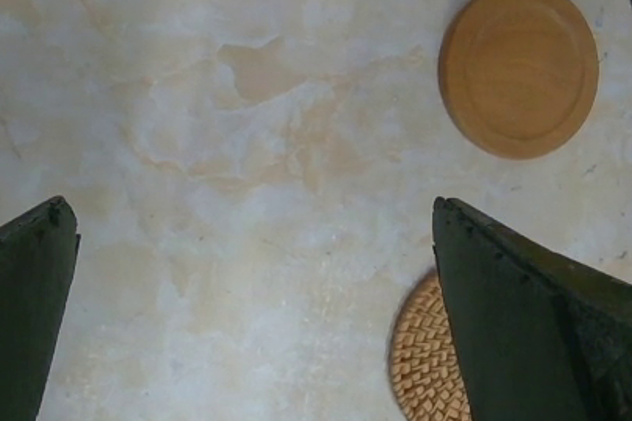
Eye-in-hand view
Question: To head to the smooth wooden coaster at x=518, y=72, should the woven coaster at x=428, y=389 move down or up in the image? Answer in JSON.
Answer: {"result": "up"}

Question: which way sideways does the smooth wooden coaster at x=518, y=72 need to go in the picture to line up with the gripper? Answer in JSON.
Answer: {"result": "left"}

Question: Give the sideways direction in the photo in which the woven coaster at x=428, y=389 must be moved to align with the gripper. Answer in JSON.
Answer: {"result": "left"}

